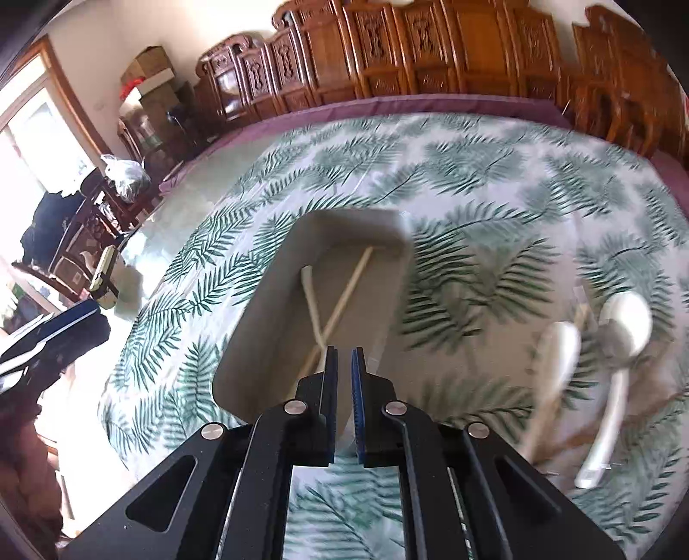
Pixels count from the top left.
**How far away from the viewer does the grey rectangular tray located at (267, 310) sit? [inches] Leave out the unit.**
9.4

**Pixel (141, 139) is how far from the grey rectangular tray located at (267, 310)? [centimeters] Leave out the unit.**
192.7

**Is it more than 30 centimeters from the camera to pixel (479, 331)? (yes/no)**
No.

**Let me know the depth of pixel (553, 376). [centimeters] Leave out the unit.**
14.9

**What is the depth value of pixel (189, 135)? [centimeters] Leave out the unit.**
129.2

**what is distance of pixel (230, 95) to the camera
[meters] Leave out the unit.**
1.215

